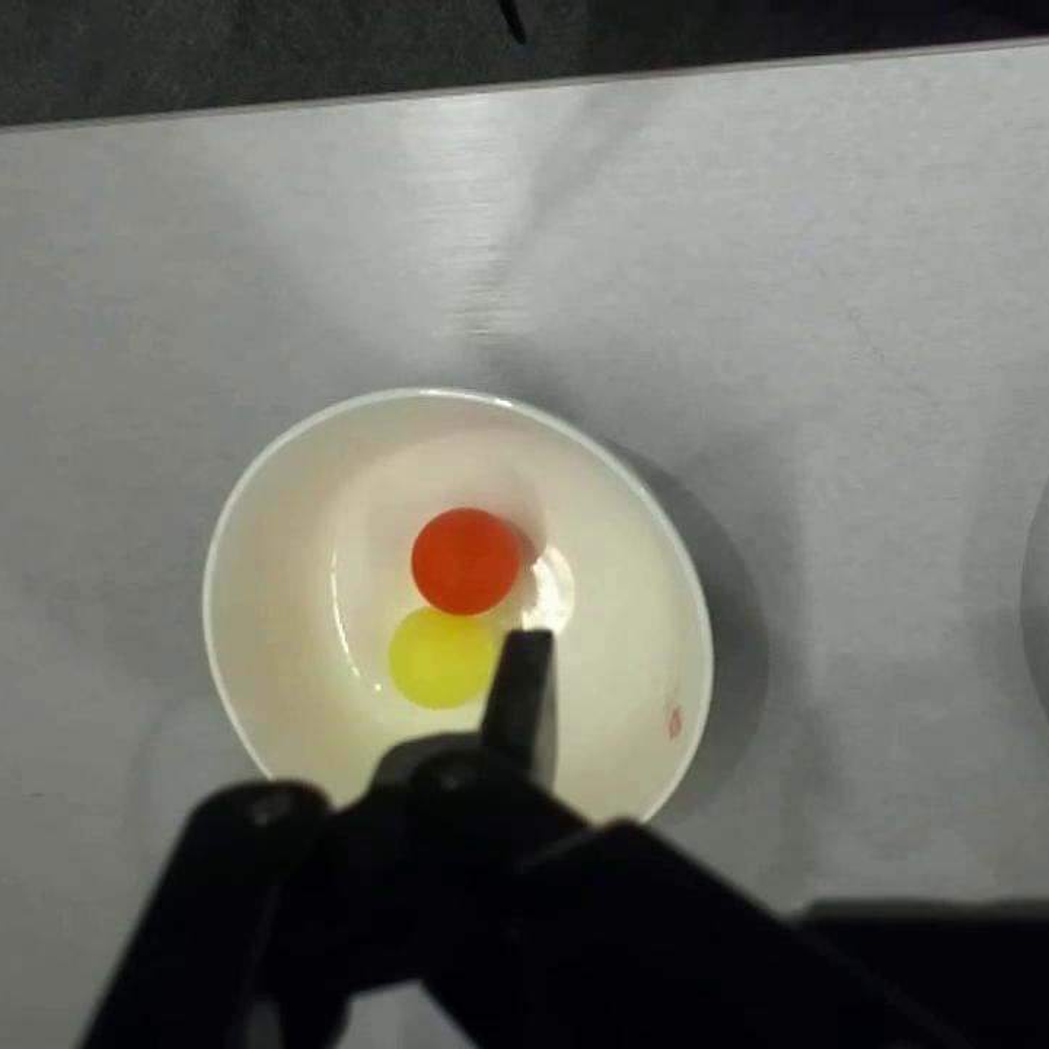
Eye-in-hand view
Would a 2.2 cm slot accommodate the orange-red ball at [462, 563] widthwise? Answer yes or no. no
For this image, determine the depth of the white bowl at [404, 453]. Round it. ~39 cm
Any idea how far the white bowl at [404, 453] is from the orange-red ball at [462, 563]? Round it. ~5 cm
Work out how far the yellow ball at [443, 646] is from the camera's viewpoint. Round it. ~40 cm
